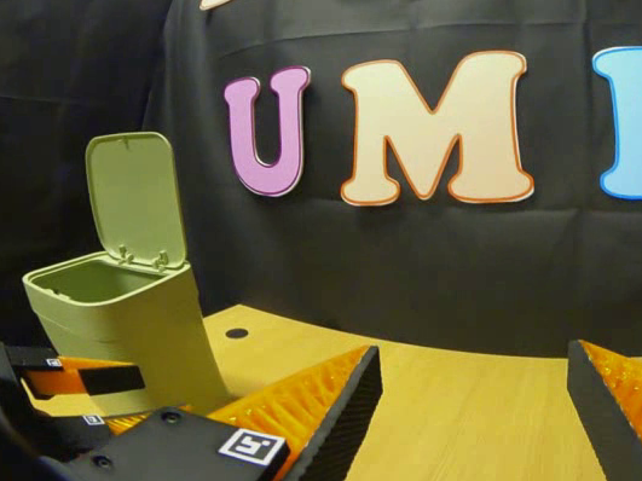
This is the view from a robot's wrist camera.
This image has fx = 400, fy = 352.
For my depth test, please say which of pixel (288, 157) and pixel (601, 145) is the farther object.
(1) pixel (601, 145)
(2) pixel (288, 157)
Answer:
(2) pixel (288, 157)
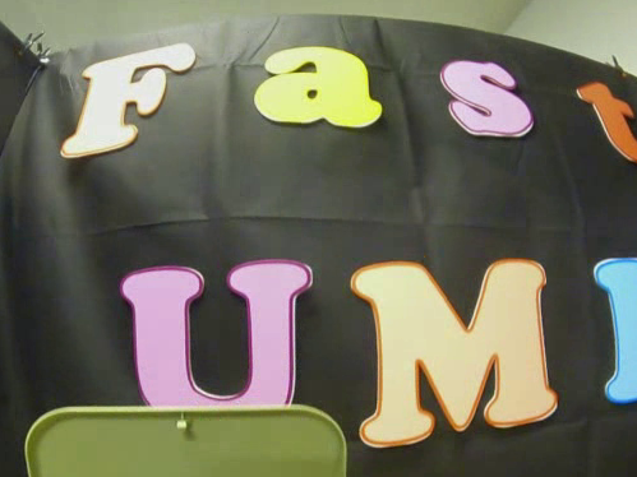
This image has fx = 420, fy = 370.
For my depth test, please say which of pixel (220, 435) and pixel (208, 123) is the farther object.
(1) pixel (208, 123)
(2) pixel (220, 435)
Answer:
(1) pixel (208, 123)
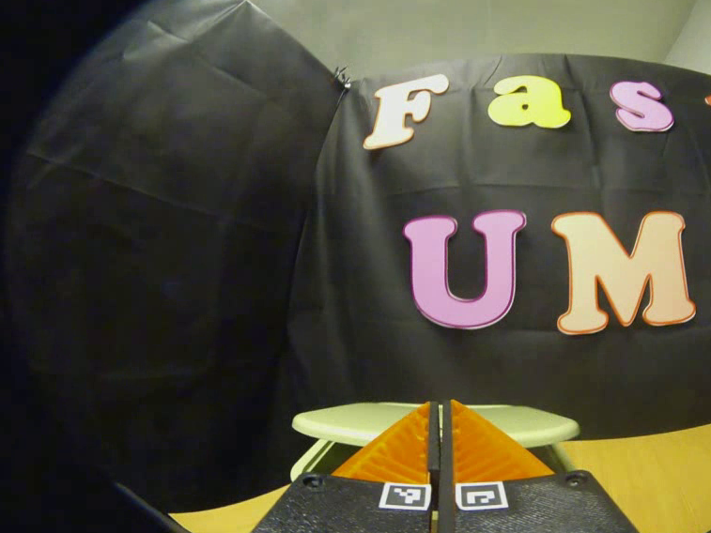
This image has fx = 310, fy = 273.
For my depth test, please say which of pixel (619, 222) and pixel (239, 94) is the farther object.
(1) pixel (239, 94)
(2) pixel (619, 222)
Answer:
(1) pixel (239, 94)
